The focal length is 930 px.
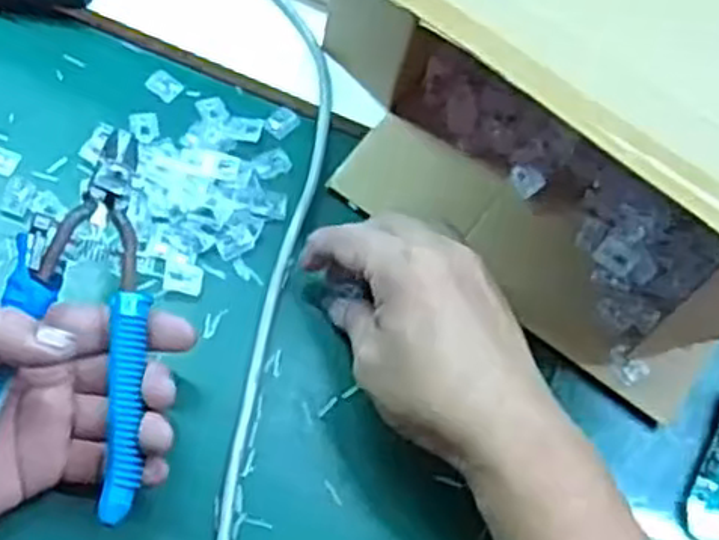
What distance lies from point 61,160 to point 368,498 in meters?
0.255

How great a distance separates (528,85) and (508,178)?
0.480ft

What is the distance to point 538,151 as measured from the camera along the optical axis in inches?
21.43

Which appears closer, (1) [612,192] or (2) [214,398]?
(2) [214,398]

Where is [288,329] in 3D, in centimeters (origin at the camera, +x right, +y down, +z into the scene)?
(-3.9, 3.2, 50.3)

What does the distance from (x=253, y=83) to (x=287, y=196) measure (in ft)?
0.278

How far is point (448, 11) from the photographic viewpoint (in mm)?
417

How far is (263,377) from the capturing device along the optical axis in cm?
49.0

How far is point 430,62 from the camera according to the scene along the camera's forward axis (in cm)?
56.1

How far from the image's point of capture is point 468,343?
0.417 meters

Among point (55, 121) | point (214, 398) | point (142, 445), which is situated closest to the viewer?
point (142, 445)

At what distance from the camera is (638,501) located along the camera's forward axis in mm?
502

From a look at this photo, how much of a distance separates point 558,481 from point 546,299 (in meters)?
0.145

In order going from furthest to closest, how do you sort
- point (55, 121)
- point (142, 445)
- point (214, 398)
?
point (55, 121), point (214, 398), point (142, 445)

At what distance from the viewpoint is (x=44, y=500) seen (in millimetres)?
445

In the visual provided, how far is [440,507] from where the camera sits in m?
0.478

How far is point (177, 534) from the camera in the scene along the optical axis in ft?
1.474

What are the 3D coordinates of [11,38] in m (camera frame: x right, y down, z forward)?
(-0.219, -0.146, 0.560)

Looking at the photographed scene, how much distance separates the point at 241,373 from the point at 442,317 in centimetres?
12.3

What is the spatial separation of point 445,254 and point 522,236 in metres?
0.115

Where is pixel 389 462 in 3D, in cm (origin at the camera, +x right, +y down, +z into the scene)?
(1.4, 9.7, 48.3)

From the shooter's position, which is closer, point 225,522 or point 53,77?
point 225,522

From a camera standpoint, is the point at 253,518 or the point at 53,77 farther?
the point at 53,77
